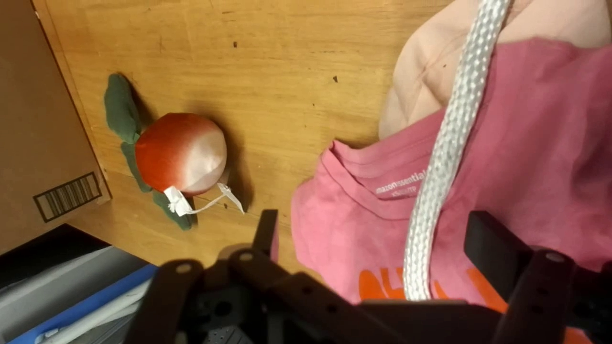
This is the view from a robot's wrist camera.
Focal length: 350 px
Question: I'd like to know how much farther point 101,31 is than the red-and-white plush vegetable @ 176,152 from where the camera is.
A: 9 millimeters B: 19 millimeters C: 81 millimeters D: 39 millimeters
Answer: C

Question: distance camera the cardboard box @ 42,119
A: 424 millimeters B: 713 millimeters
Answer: A

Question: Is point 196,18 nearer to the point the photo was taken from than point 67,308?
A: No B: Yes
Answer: B

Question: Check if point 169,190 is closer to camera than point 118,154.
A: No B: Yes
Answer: B

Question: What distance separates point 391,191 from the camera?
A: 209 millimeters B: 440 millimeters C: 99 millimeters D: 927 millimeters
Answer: A

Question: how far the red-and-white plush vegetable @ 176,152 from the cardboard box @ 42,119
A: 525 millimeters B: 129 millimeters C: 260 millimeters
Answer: C

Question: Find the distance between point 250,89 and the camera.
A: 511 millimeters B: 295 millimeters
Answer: B

